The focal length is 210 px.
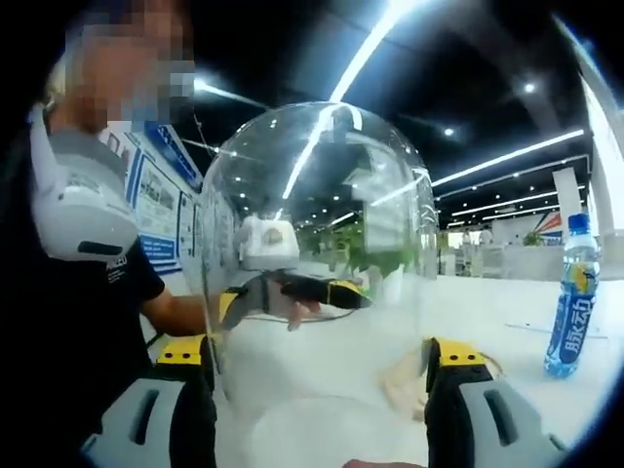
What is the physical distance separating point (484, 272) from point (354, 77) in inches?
114.34

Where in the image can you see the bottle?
(568,310)

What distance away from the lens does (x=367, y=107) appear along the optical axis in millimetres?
2366

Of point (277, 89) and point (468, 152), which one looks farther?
point (468, 152)

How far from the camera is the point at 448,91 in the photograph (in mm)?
1706

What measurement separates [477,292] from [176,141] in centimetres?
348.1

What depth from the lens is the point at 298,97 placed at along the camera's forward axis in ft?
7.193

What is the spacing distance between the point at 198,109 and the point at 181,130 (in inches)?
15.17

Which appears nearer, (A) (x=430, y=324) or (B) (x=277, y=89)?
(A) (x=430, y=324)

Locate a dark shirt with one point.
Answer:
[78,322]

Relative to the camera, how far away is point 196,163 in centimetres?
314.1

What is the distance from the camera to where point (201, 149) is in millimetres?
3070

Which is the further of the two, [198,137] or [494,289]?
[198,137]

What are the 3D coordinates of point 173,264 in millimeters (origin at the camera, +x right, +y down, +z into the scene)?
(-2031, 328, 2320)

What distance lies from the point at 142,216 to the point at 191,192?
1751mm

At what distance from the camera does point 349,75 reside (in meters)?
1.572

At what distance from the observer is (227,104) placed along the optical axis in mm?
2219

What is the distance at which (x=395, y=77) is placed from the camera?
5.723ft

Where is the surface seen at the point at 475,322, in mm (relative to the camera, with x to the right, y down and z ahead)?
(364, 191, 356)
